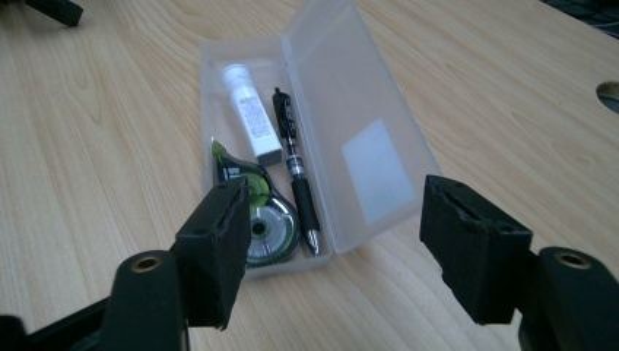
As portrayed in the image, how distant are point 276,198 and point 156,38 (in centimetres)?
22.7

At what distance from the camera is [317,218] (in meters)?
0.21

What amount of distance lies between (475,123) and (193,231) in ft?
0.84

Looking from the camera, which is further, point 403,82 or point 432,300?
point 403,82

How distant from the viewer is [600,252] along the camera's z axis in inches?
8.01

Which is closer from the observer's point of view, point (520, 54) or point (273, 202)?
point (273, 202)

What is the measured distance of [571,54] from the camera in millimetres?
316

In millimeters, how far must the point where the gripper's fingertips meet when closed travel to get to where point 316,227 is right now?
89

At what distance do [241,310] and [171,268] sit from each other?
128 millimetres

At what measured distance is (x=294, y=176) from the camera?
215 mm

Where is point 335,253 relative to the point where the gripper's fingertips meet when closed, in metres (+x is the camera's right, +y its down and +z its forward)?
(0.007, 0.042, 0.085)

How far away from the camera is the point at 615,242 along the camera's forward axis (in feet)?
0.68

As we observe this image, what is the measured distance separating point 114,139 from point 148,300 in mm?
227

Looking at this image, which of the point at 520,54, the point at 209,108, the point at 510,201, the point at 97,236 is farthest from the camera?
the point at 520,54

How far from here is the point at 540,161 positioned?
242 mm

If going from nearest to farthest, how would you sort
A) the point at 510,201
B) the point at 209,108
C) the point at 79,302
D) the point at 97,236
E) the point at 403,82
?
the point at 79,302, the point at 97,236, the point at 510,201, the point at 209,108, the point at 403,82

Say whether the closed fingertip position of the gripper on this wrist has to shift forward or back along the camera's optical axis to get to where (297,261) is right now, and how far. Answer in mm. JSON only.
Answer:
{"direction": "forward", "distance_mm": 74}

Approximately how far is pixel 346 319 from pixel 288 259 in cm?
4.8

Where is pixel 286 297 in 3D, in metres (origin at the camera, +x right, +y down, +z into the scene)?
(-0.013, 0.071, 0.183)

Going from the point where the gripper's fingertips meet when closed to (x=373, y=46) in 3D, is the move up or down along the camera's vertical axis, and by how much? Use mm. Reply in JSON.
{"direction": "up", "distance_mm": 91}

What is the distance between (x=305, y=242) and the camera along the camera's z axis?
0.20m

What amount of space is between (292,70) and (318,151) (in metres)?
0.09

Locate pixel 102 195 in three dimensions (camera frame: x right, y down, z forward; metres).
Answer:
(-0.141, 0.014, 0.216)

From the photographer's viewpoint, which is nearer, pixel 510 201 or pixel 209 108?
pixel 510 201

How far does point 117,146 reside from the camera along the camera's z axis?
239 mm

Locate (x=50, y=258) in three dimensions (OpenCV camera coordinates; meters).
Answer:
(-0.158, 0.050, 0.192)

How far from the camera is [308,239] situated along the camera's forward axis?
0.20 metres
